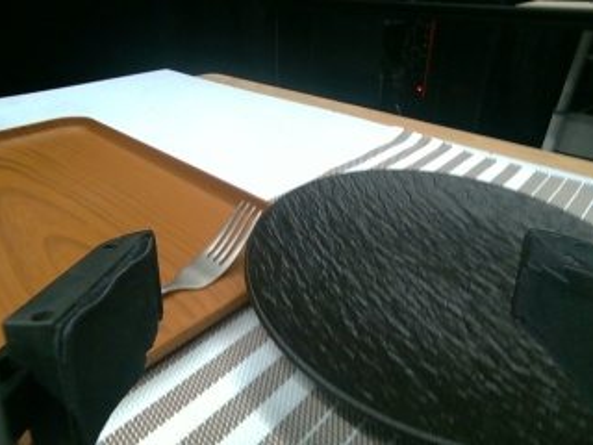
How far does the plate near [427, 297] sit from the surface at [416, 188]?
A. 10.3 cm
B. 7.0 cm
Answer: A. 10.3 cm
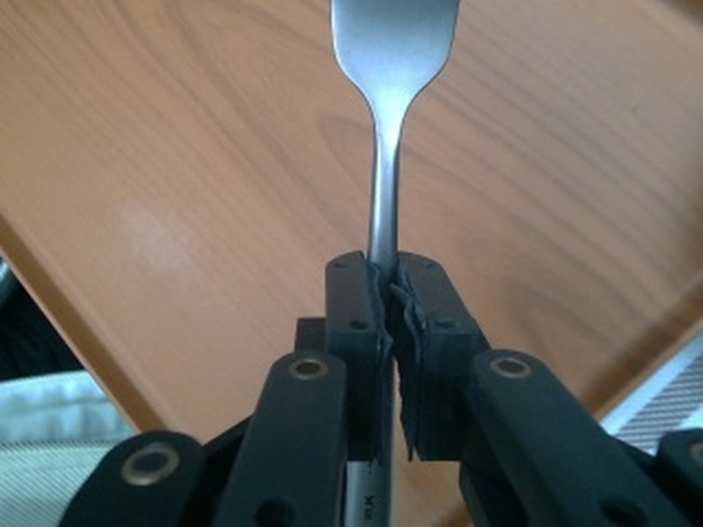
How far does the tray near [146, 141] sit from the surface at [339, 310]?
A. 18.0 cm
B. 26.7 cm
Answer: A. 18.0 cm
